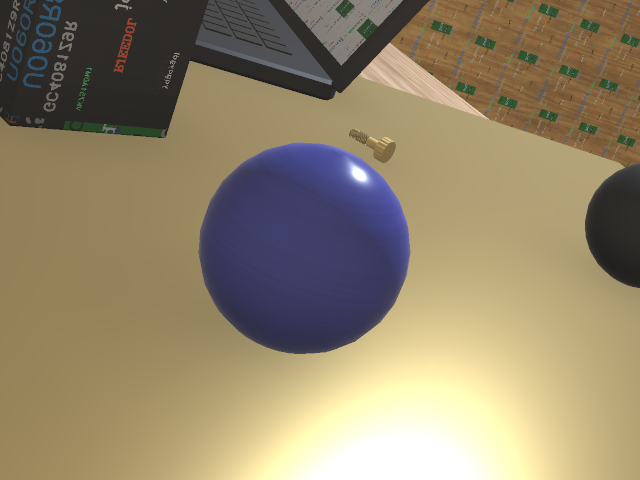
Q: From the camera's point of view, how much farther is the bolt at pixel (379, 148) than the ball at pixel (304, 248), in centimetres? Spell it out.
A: twenty-four centimetres
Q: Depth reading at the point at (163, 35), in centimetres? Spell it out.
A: thirty-six centimetres
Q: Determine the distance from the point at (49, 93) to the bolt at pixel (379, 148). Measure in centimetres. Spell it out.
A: eighteen centimetres
